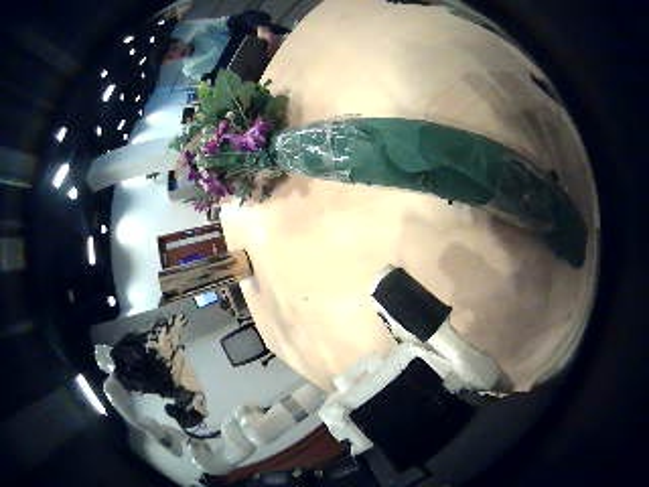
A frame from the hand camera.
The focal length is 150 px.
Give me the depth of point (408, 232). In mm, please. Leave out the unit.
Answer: 117
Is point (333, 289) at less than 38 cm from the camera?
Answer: yes
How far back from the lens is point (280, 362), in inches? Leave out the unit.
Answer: 70.5
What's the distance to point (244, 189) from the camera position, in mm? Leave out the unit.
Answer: 178
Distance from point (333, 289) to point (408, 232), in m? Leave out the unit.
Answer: 0.123
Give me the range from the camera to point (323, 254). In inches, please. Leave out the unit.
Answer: 7.9
